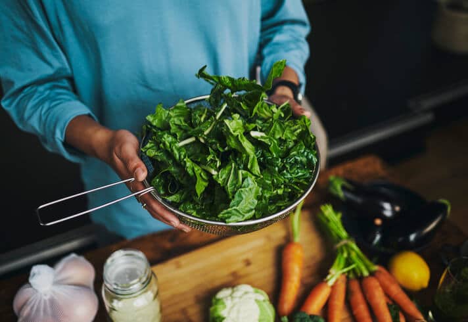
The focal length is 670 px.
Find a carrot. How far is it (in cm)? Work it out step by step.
Position in the image: (291, 267)
Endpoints: (286, 315), (302, 202)
Size in pixels = √((302 − 286)² + (315 − 202)²) = 114 px
Actual size ≈ 18.4 cm
Depth = focal length × actual size / size in pixels = 670 × 18.4 / 114 = 108.1 cm
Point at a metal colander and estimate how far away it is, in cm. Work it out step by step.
Position in the image: (182, 215)
Endpoints: (40, 206), (304, 198)
Size in pixels = √((304 − 40)² + (206 − 198)²) = 264 px
Actual size ≈ 34.7 cm
Depth = focal length × actual size / size in pixels = 670 × 34.7 / 264 = 88.1 cm
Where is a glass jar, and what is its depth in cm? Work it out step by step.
Position in the image: (130, 288)
Endpoints: (119, 250), (139, 321)
Size in pixels = √((139 − 119)² + (321 − 250)²) = 74 px
Actual size ≈ 10.8 cm
Depth = focal length × actual size / size in pixels = 670 × 10.8 / 74 = 97.8 cm
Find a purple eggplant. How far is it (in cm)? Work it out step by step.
Position in the image: (374, 198)
Endpoints: (328, 189), (421, 206)
Size in pixels = √((421 − 328)² + (206 − 189)²) = 95 px
Actual size ≈ 16.6 cm
Depth = focal length × actual size / size in pixels = 670 × 16.6 / 95 = 117.1 cm
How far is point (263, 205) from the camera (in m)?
0.898
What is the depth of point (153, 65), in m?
1.028
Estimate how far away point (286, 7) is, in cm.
110.1
